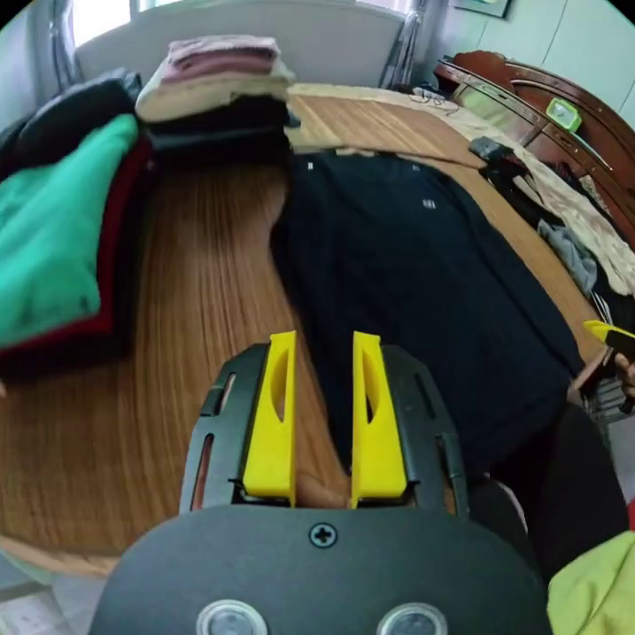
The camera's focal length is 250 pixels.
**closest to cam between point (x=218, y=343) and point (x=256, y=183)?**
point (x=218, y=343)

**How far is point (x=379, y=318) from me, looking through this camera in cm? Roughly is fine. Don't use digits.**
thirty-nine centimetres

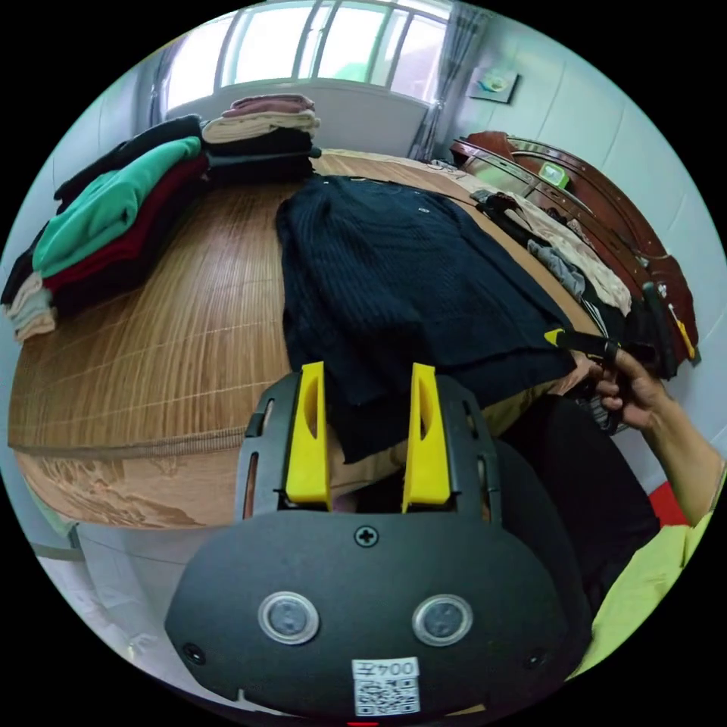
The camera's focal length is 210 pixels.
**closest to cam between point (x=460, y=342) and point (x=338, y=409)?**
point (x=338, y=409)

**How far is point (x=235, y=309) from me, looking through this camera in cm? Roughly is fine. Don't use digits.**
twenty-four centimetres

